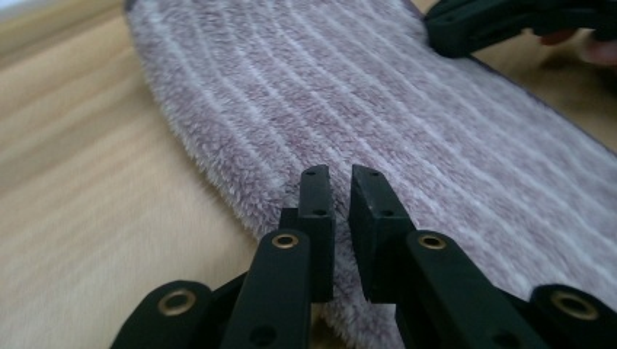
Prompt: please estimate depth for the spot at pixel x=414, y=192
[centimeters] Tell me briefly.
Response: The z-distance from the camera to the spot at pixel x=414, y=192 is 11.3 centimeters.

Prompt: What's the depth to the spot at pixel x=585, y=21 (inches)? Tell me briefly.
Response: The camera is separated from the spot at pixel x=585, y=21 by 5.7 inches.

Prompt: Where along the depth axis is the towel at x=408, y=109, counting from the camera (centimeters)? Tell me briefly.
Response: The depth of the towel at x=408, y=109 is 14.1 centimeters.

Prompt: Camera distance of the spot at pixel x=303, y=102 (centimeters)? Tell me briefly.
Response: The spot at pixel x=303, y=102 appears at a camera distance of 13.2 centimeters.

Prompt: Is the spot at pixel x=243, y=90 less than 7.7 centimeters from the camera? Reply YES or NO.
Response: NO

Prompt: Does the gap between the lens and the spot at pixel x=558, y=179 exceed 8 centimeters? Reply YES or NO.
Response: YES

